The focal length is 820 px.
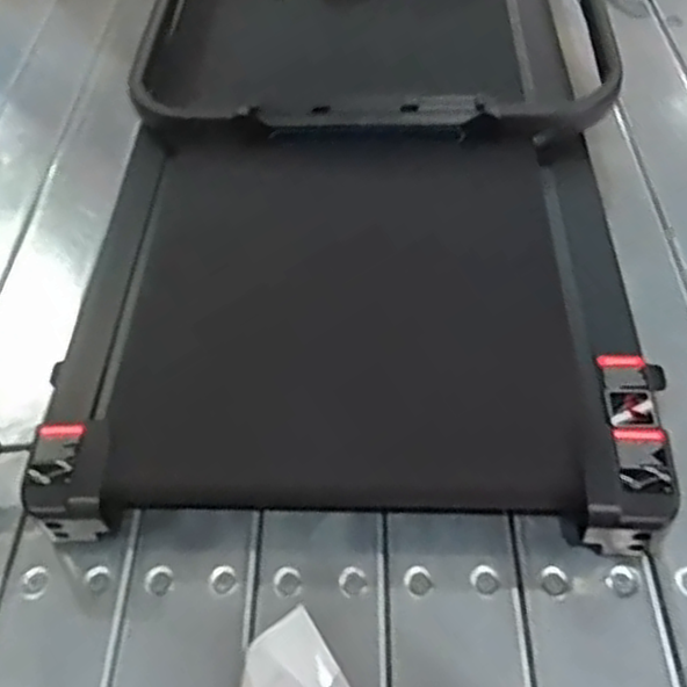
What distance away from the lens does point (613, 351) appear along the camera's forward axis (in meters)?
0.703

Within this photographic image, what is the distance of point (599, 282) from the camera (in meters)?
0.735

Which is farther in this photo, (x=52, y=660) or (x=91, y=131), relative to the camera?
(x=91, y=131)

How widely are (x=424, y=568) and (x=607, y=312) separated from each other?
264mm

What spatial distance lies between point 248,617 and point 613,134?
2.178ft

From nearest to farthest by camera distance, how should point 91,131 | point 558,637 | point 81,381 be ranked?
point 558,637 < point 81,381 < point 91,131

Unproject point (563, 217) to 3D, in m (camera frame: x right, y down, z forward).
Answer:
(0.215, -0.125, 0.793)

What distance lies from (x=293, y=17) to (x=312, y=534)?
2.272ft

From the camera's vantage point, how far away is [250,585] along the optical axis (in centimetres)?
67.4

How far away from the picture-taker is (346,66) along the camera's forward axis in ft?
3.399

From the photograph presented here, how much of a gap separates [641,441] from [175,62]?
2.423 ft

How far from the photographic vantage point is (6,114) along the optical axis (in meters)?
1.063

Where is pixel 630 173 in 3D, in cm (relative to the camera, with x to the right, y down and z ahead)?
(33.0, -19.8, 92.5)

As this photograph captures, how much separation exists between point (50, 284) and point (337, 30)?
0.497 m

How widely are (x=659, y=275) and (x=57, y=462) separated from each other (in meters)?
0.599

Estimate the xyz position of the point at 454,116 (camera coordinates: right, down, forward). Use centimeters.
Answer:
(11.4, -23.4, 81.3)

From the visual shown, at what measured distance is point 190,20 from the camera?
103.6 centimetres

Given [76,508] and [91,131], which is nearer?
[76,508]

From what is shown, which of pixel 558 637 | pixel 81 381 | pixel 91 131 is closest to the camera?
pixel 558 637

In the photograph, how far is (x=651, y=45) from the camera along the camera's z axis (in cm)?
112.0

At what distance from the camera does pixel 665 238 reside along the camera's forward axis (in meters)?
0.871

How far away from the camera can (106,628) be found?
66.6 centimetres

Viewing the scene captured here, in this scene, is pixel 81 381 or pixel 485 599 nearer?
pixel 485 599
